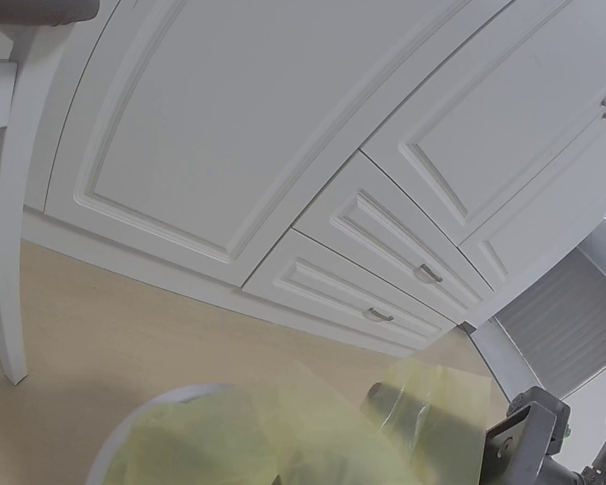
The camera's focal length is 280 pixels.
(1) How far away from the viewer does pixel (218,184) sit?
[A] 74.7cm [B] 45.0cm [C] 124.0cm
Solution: B
